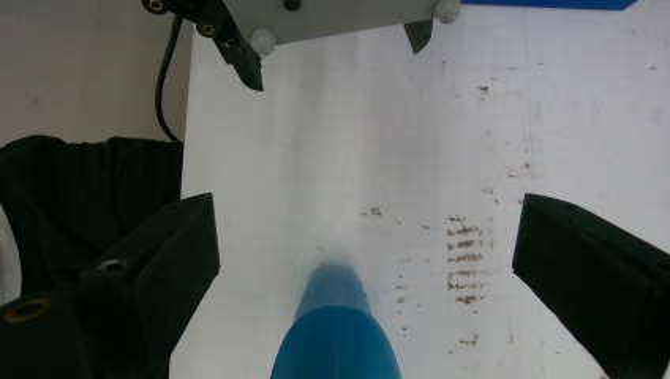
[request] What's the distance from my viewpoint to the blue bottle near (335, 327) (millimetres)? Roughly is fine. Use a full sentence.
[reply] In this image, the depth of the blue bottle near (335, 327) is roughly 134 millimeters.
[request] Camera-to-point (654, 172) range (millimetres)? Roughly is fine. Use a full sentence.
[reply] The estimated depth of point (654, 172) from the camera is 296 millimeters.
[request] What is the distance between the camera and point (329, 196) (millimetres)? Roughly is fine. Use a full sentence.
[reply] Point (329, 196) is at a depth of 289 millimeters.
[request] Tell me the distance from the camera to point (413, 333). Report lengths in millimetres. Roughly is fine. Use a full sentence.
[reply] The camera sees point (413, 333) at a depth of 278 millimeters.
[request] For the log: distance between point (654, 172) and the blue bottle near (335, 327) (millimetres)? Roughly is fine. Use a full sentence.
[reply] The blue bottle near (335, 327) lies at a distance from point (654, 172) of about 329 millimeters.
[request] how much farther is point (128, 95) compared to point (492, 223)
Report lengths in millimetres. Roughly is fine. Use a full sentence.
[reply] Along the viewing axis, point (128, 95) lies beyond point (492, 223) by 676 millimeters.
